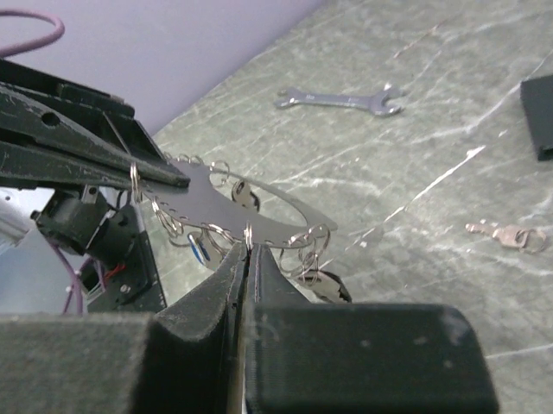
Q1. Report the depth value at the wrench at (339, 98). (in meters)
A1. Roughly 0.579 meters.

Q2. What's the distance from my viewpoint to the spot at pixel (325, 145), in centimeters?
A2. Close to 54.1 centimeters.

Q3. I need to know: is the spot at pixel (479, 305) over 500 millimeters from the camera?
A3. no

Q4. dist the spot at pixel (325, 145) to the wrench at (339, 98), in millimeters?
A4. My estimate is 91 millimeters.

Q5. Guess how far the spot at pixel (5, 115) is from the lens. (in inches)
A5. 7.6 inches, roughly.

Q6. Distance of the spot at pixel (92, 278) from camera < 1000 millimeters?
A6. yes

